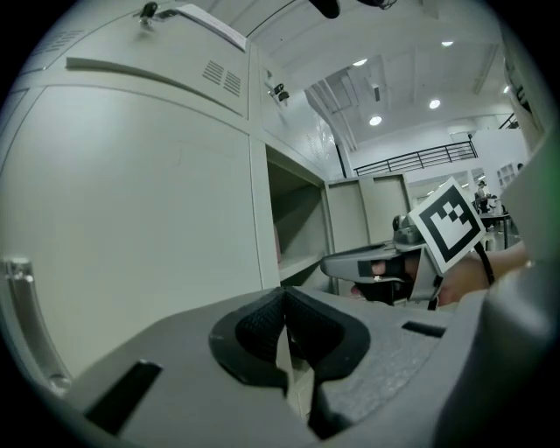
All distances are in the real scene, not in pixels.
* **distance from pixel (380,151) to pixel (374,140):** 56cm
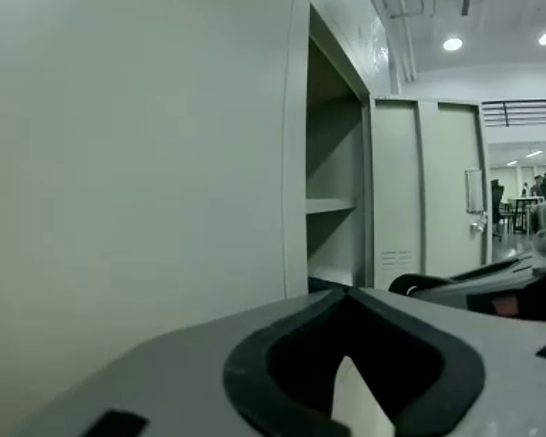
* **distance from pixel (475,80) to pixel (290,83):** 678cm
